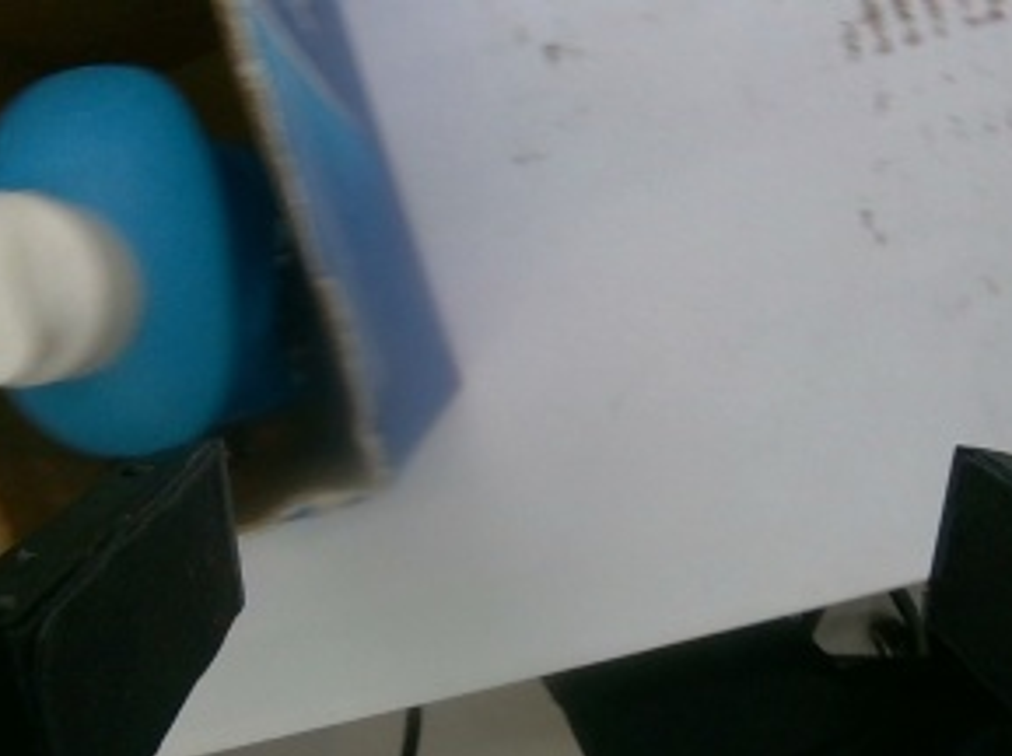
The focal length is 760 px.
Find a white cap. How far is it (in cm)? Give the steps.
Pixel: (22, 271)
Endpoints: (17, 195), (30, 383)
Apparent size = √((30 - 17)² + (383 - 195)²) = 188 px
Physical size ≈ 3.1 cm
Depth = focal length × physical size / apparent size = 760 × 3.1 / 188 = 12.5 cm
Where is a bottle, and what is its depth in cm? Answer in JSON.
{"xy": [92, 278], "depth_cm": 13.0}
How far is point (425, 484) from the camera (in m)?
0.336
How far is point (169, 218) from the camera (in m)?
0.150
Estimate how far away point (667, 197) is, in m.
0.310
